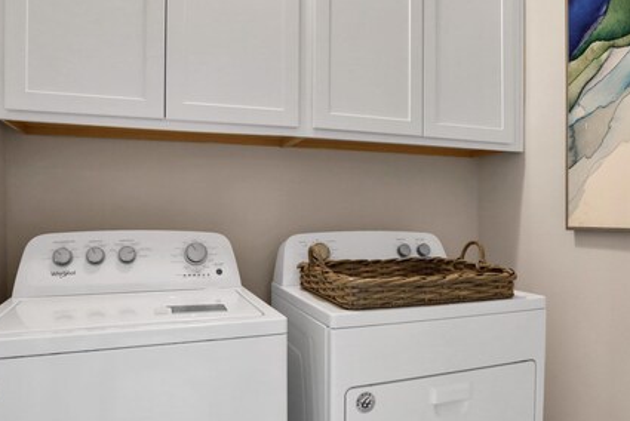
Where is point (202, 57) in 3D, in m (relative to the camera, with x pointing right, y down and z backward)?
(-0.35, -0.49, -1.59)

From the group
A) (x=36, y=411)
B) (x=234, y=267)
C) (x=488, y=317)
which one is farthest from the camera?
(x=234, y=267)

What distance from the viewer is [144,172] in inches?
73.6

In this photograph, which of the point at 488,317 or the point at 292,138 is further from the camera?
the point at 292,138

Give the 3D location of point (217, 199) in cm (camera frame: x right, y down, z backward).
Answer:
(-37, -4, -194)

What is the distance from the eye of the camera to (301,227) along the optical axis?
2.05 m

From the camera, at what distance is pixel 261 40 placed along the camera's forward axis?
1.65m

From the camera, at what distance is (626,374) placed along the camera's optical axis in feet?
5.09

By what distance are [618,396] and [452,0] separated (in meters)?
1.54

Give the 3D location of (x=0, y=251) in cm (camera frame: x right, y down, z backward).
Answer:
(-99, 13, -169)

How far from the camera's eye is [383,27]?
177 cm

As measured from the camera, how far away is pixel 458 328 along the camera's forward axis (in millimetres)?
1429

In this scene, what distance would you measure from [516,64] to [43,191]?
1835 millimetres

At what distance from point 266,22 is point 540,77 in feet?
3.58

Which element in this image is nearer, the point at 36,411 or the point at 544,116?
the point at 36,411

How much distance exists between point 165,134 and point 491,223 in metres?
1.43

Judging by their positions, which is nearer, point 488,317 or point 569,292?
point 488,317

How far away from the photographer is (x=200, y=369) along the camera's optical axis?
119 centimetres

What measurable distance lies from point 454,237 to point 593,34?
3.38 ft

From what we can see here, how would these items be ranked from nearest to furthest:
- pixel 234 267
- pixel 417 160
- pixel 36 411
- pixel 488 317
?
pixel 36 411 < pixel 488 317 < pixel 234 267 < pixel 417 160

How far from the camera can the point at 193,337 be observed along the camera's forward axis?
1.19 meters

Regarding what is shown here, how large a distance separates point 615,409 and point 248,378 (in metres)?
1.24

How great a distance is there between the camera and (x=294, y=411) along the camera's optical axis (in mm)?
1566
